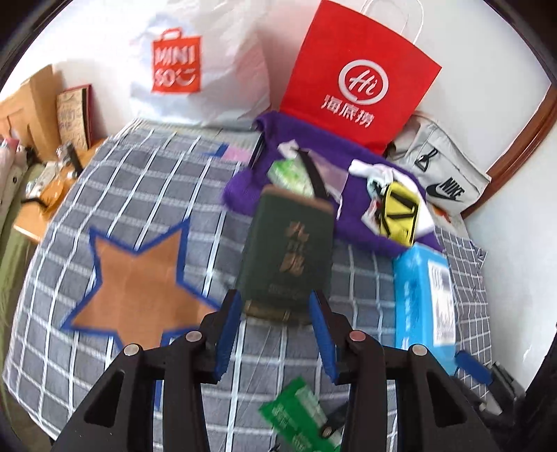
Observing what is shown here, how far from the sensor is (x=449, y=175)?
34.7 centimetres

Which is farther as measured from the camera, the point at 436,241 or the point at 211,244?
the point at 436,241

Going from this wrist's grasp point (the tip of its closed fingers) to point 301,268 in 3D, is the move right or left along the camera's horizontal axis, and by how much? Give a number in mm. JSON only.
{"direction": "right", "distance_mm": 22}

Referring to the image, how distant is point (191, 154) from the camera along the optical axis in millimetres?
278

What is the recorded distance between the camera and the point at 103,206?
201 millimetres

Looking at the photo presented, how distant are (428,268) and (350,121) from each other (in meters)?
0.28

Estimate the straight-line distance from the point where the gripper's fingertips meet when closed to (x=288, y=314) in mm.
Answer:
37

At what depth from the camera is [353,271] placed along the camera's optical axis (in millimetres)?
263

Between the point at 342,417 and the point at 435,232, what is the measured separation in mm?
408

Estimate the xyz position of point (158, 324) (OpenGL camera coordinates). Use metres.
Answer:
(-0.111, -0.078, -0.170)

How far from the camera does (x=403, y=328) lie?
224mm

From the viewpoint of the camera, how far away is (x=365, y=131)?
0.34 metres

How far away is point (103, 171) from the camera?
0.718ft

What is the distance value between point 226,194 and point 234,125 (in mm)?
155

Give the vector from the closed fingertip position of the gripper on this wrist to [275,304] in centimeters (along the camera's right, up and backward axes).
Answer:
(0.0, -1.2, -2.4)

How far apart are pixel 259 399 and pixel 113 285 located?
0.18 m

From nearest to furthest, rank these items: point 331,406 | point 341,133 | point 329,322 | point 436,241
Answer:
point 329,322 → point 331,406 → point 436,241 → point 341,133

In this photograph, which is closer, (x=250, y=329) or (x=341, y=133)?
(x=250, y=329)

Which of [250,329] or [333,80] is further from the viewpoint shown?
[333,80]

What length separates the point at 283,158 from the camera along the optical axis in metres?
0.32

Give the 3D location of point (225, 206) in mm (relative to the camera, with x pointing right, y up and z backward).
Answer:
(-59, 42, -247)

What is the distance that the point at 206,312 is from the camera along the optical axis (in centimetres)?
19.1

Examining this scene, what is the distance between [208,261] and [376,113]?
36.2 centimetres

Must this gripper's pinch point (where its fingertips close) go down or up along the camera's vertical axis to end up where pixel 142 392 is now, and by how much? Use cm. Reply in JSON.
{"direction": "down", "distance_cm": 1.8}

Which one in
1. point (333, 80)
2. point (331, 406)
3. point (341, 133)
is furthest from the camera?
point (341, 133)

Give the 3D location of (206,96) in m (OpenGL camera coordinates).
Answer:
(-0.096, 0.205, -0.240)

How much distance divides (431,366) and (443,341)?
0.22 m
